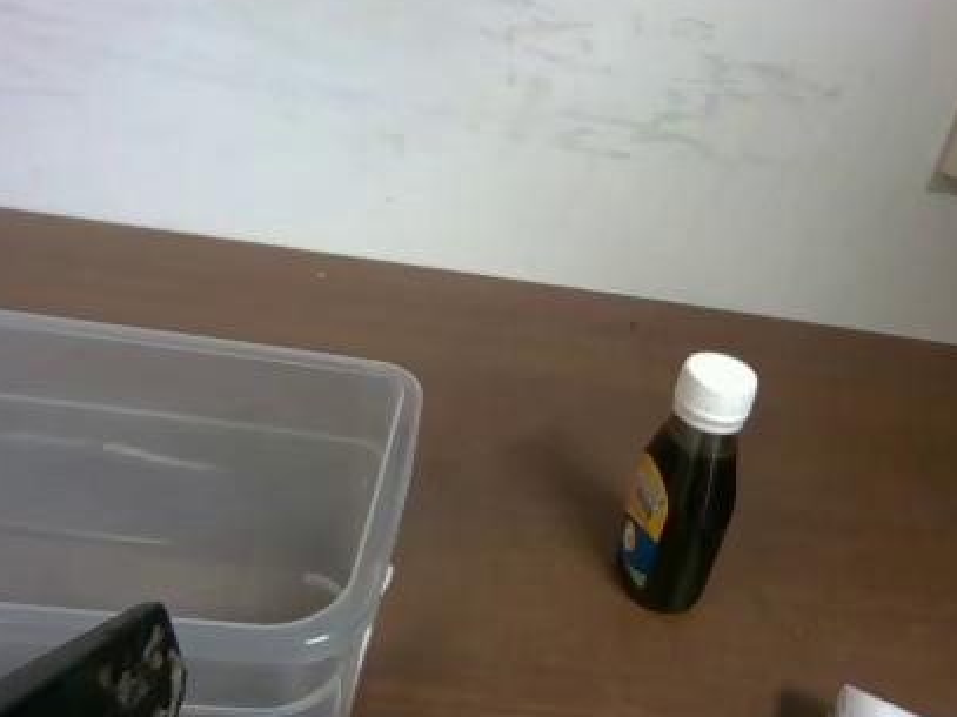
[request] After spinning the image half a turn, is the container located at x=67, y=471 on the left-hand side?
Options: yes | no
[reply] no
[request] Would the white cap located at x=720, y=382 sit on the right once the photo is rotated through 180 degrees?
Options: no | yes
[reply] no
